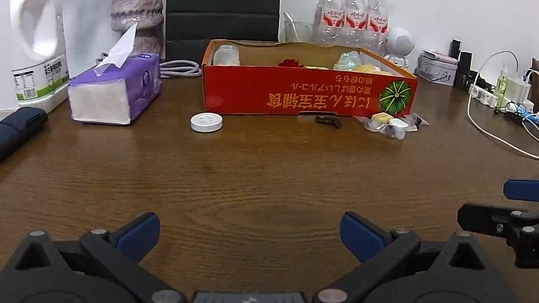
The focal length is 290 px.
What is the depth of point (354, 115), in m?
0.40
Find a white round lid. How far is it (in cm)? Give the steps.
Location: (206, 121)
Opposite edges: (190, 123), (222, 121)
Size in the image = sqrt((222 - 190)**2 + (123 - 121)**2) = 32 px
Actual size ~ 4.0 cm
Distance = focal length * actual size / size in the image = 290 * 4.0 / 32 = 36.2 cm
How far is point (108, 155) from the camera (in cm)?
29.0
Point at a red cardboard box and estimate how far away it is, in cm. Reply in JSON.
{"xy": [290, 95], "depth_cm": 37.7}
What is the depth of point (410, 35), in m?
0.62
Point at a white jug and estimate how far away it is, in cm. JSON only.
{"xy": [39, 49], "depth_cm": 35.9}
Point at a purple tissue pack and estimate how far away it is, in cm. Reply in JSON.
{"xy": [115, 91], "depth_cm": 32.7}
